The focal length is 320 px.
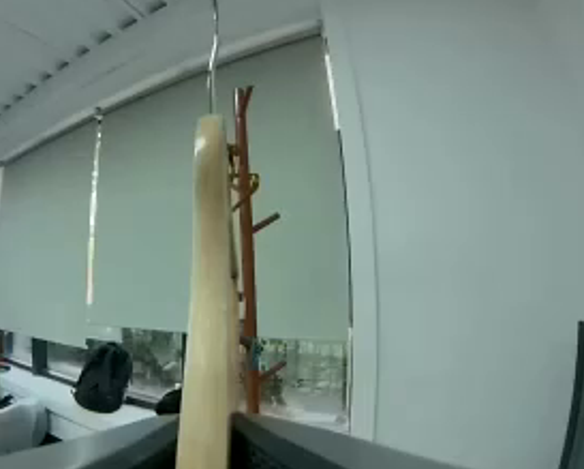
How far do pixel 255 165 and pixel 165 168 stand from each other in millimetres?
613

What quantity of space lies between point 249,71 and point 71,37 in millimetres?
1355

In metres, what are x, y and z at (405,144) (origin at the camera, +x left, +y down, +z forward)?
(-0.463, -0.359, 1.307)

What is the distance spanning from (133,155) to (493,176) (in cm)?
200.9

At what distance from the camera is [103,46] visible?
1.88 meters

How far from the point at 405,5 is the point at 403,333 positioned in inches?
57.30

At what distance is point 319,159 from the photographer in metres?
1.61

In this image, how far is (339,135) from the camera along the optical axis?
5.266 feet

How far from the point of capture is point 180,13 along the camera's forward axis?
5.514 feet

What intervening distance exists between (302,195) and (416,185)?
541 mm

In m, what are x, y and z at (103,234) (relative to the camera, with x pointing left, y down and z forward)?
(1.282, -0.013, 1.958)

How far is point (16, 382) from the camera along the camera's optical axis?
1841 mm

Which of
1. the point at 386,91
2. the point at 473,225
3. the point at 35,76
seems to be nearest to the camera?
the point at 473,225

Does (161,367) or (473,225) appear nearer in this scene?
(473,225)

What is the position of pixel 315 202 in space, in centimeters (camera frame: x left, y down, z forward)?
(-11.5, -15.4, 157.8)

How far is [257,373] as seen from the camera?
76.0 centimetres

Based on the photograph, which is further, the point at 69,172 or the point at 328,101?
the point at 69,172

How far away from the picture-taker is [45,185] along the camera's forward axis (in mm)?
2275

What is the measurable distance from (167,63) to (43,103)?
1205mm

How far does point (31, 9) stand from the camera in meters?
1.40

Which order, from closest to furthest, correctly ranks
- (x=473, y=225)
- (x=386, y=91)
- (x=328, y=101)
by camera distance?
(x=473, y=225)
(x=386, y=91)
(x=328, y=101)

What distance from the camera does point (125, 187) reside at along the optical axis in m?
1.96

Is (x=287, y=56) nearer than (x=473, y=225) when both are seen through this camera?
No
